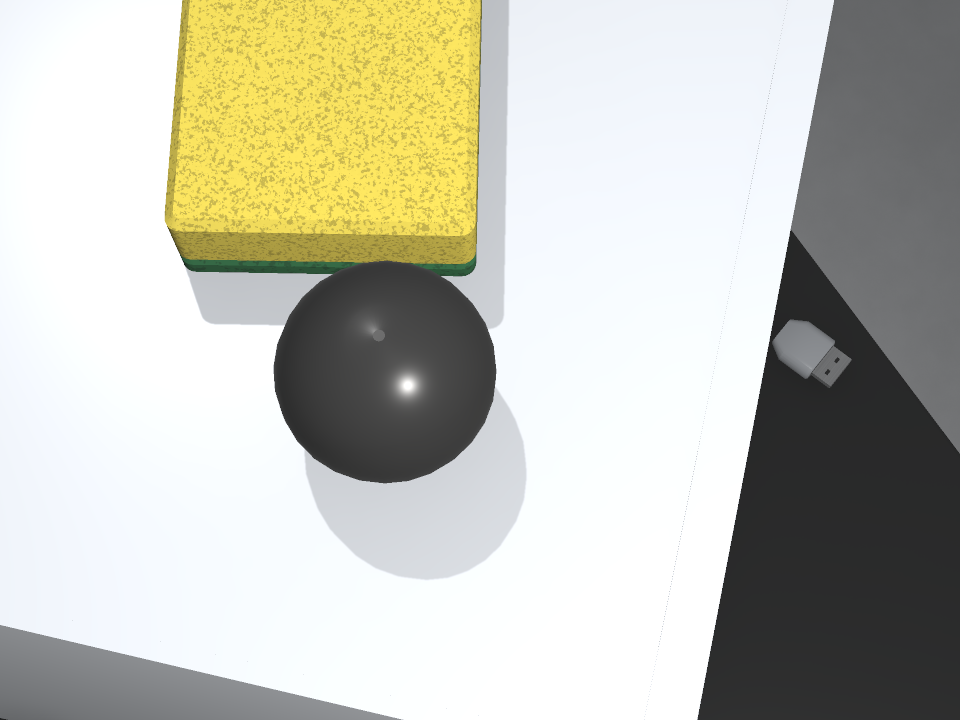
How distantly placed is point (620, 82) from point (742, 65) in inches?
1.06

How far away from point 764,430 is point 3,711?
0.973 feet

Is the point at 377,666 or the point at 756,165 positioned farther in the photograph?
the point at 756,165

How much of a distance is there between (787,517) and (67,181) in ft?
1.201

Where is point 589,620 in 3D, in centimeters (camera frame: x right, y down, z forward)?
(2.1, 5.1, 34.5)

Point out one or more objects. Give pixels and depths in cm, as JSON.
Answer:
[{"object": "ball", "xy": [385, 372], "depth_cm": 31.7}]

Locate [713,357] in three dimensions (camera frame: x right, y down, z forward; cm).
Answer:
(4.8, -0.1, 36.2)

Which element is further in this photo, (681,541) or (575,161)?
(575,161)

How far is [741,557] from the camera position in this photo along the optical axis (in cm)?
65.8

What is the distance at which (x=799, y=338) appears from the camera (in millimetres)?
677

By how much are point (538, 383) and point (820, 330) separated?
1.119 feet

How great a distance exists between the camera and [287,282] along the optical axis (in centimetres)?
36.8

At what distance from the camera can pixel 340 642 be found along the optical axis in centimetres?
34.4

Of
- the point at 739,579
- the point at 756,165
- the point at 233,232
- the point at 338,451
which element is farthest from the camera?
the point at 739,579

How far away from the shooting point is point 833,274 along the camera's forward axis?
53.47 inches

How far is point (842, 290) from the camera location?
1.354 meters

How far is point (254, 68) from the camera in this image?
0.356 meters

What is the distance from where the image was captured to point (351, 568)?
34.9cm
